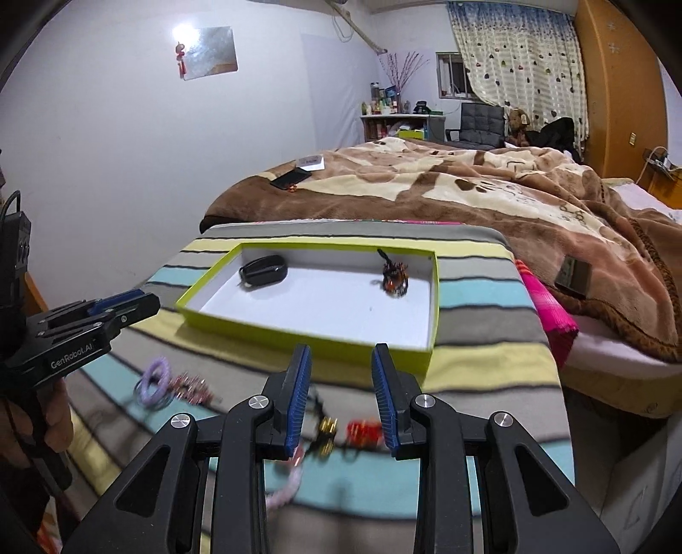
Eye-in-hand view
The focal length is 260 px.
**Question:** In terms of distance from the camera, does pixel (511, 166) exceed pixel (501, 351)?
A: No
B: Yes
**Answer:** B

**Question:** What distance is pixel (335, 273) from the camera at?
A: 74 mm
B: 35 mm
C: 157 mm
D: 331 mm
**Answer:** D

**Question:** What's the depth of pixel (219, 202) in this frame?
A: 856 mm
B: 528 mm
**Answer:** A

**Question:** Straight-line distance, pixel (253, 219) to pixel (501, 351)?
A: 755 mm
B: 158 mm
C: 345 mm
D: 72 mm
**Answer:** A

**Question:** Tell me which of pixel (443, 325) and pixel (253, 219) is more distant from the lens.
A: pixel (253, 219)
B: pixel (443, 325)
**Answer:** A

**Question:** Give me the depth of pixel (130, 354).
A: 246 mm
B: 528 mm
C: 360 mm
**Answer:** A

